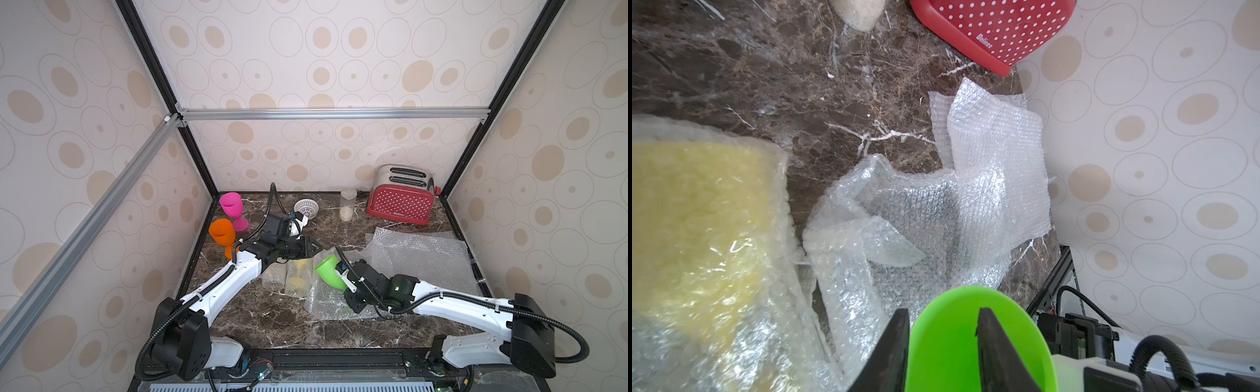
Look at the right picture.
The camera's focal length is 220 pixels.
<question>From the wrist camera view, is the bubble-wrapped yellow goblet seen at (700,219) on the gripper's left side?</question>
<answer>Yes.</answer>
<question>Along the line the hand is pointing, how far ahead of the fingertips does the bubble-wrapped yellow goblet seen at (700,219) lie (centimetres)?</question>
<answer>3.6</answer>
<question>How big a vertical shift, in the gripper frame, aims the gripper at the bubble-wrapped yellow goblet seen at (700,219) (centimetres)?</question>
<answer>up 2.5</answer>
